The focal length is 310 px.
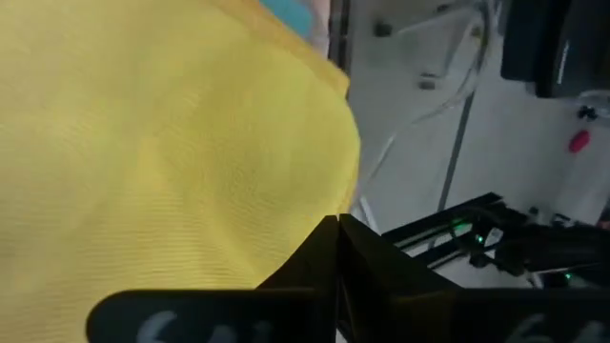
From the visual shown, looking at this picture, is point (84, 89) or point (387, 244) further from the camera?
point (84, 89)

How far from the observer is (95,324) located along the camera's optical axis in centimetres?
3.6

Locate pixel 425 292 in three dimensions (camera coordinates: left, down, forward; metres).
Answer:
(-0.022, 0.022, 0.056)

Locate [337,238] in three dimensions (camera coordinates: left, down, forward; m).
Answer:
(-0.008, 0.018, 0.087)

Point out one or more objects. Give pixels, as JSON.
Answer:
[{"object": "light blue towel", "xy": [287, 12]}, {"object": "yellow towel", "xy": [163, 153]}]

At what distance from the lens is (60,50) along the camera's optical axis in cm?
13.4

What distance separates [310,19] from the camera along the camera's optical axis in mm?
194

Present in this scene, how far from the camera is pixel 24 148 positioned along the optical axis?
0.446 feet

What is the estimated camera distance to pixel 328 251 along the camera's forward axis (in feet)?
0.25

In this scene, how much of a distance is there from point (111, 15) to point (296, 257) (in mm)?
144

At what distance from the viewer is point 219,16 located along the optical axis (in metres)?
0.16

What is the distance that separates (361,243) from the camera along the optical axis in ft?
0.26

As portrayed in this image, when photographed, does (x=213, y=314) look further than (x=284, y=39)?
No

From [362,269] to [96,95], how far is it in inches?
5.79

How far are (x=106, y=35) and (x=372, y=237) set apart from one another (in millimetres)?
148

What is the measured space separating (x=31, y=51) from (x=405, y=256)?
0.550 ft

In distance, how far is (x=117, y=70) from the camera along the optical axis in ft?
0.48

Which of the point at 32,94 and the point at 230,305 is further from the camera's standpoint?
the point at 32,94
